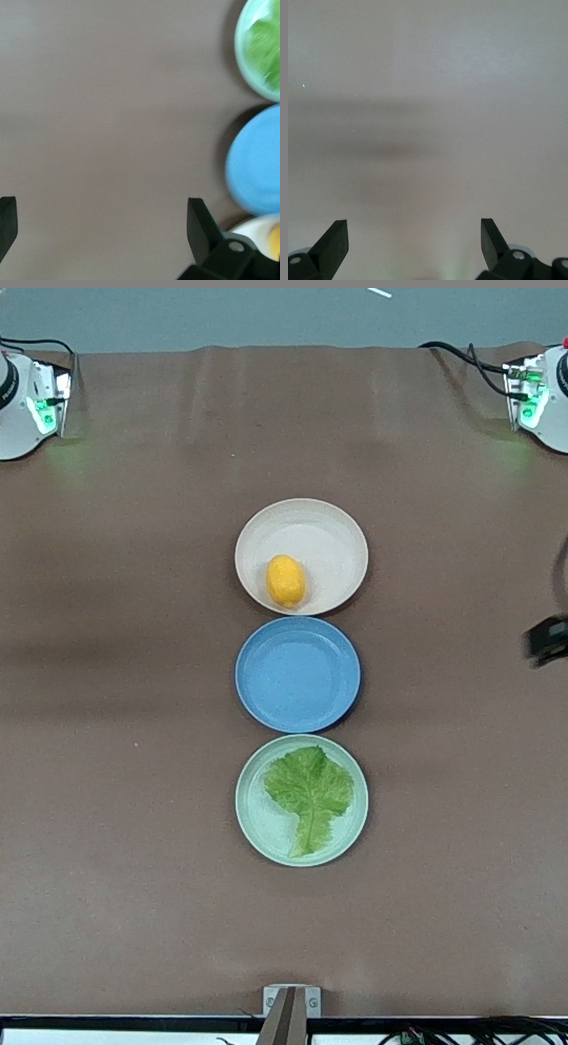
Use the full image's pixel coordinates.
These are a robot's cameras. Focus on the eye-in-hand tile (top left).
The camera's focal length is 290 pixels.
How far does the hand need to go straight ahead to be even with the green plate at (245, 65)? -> 11.1 inches
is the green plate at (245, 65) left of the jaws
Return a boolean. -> false
